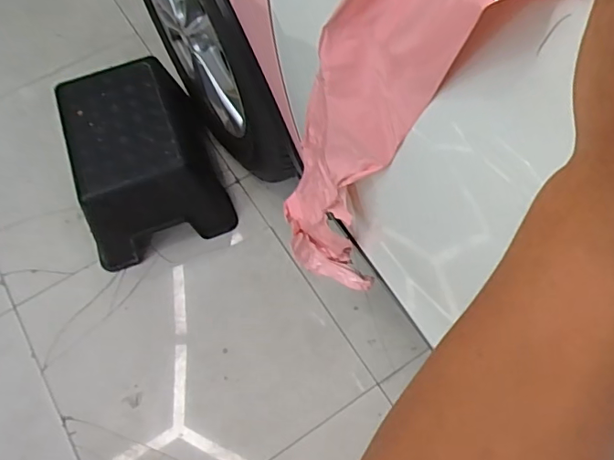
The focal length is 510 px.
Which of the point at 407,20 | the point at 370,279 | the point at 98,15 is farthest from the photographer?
the point at 98,15

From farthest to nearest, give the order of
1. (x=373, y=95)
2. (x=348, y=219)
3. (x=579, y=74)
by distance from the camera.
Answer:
(x=348, y=219) → (x=373, y=95) → (x=579, y=74)

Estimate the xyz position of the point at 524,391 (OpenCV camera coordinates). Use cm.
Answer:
(7.4, 5.5, 17.2)

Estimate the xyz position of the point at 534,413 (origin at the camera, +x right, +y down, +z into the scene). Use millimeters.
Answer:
(75, 61, 167)

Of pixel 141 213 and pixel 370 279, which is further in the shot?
pixel 141 213

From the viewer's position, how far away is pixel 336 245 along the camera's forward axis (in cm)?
75.5

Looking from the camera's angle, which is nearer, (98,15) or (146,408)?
(146,408)

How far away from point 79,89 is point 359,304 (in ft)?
2.46

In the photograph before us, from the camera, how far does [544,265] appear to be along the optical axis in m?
0.19

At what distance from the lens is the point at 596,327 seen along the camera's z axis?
0.18 m

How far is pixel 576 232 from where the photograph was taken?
0.638 ft

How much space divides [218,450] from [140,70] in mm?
806

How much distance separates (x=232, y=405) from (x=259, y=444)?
9.7 cm

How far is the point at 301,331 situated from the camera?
1.14 meters

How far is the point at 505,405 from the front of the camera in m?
0.17

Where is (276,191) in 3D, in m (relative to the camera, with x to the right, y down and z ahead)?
(-0.073, -0.093, 1.215)

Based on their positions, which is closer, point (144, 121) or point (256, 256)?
point (144, 121)

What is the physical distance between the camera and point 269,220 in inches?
47.38

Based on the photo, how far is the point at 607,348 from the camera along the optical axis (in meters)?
0.18

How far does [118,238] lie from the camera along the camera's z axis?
1067 millimetres

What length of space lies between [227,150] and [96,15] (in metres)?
0.66

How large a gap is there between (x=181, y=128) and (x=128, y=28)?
2.232 ft

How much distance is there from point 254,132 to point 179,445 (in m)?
0.64
